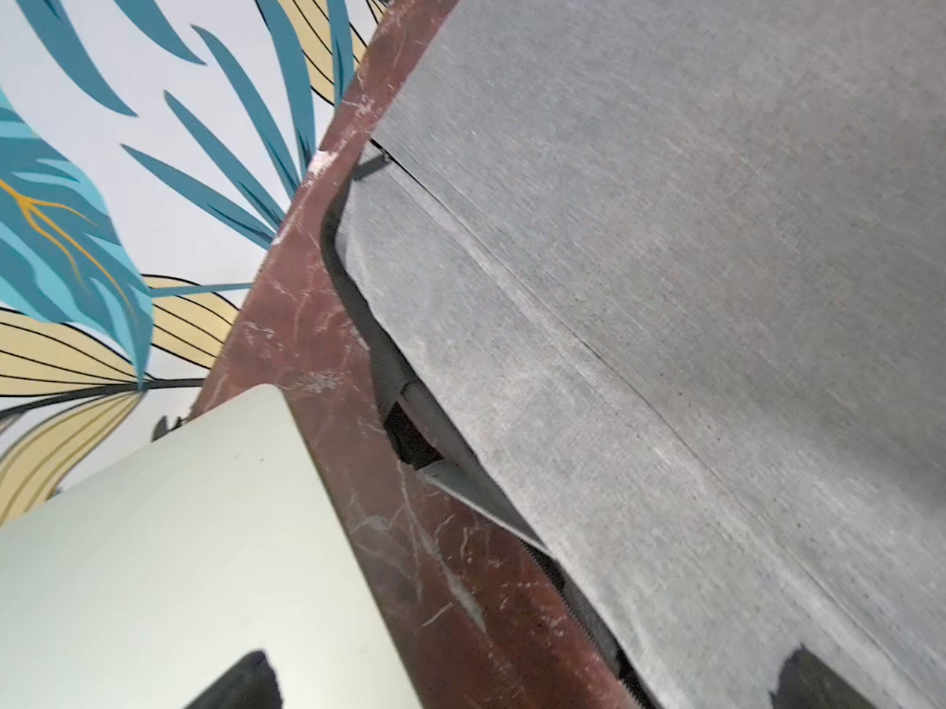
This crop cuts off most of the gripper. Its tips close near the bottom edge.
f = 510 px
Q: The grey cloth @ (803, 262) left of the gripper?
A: No
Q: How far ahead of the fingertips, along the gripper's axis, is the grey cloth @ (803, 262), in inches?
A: 4.7
